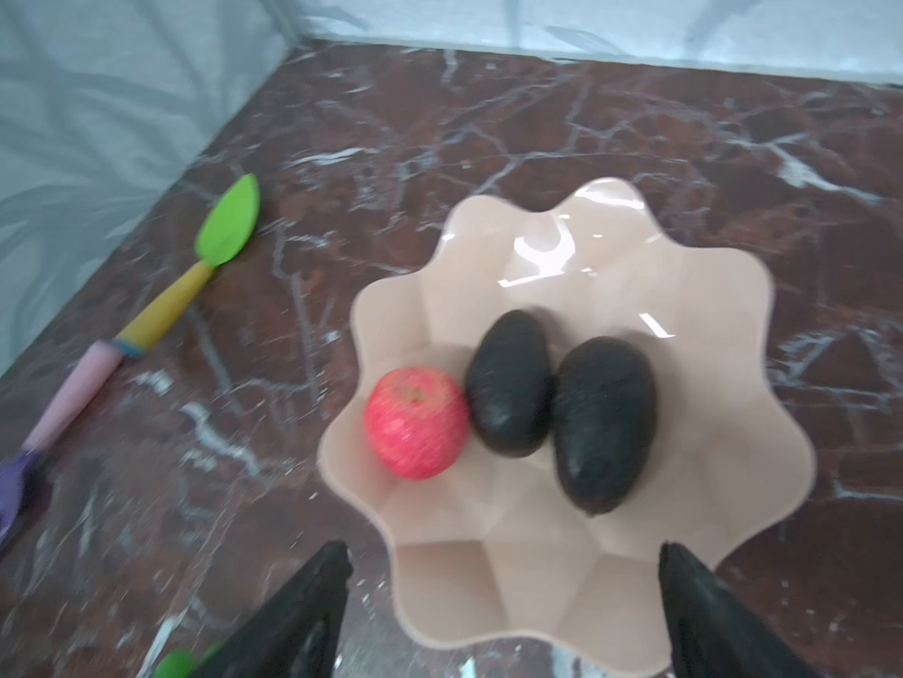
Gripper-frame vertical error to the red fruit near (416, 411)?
Down: 35 mm.
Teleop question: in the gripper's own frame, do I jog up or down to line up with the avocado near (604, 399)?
Down.
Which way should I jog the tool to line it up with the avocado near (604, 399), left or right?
Right.
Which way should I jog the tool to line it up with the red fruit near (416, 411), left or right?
Left.
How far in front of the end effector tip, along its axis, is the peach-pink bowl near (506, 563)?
71 mm.
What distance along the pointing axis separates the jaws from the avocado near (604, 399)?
100 mm.
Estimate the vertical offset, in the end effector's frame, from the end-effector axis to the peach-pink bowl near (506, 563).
Down: 105 mm.
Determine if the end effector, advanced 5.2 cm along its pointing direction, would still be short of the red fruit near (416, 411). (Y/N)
Y.
